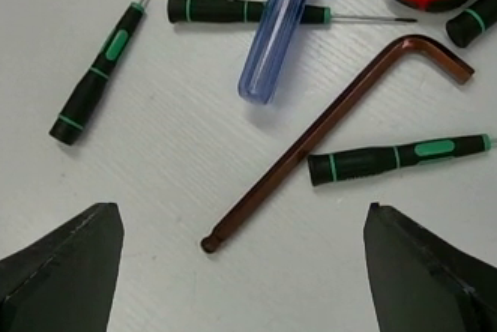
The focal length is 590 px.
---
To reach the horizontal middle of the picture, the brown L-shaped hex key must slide left.
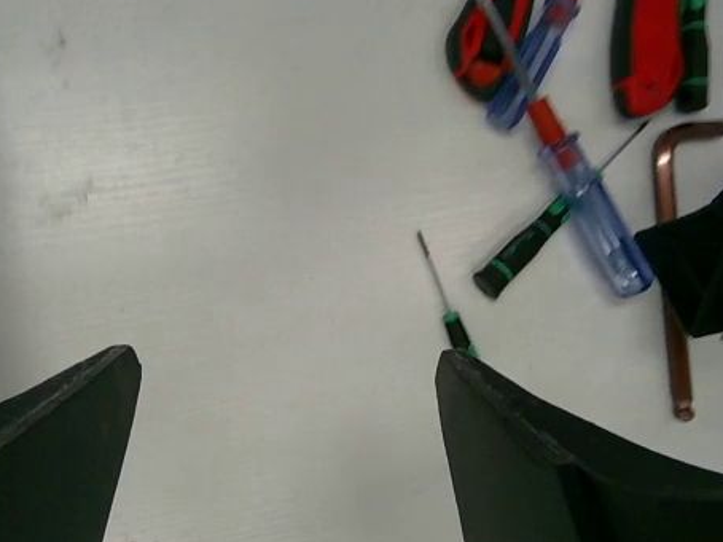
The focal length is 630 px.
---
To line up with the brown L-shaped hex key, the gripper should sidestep right.
